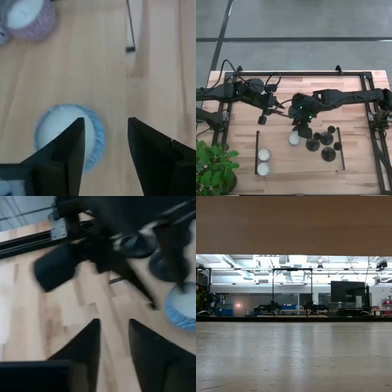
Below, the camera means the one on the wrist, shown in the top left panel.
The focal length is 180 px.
The separation between the fingertips and the blue-wrapped candle at <55, 123> measures 0.060 m.
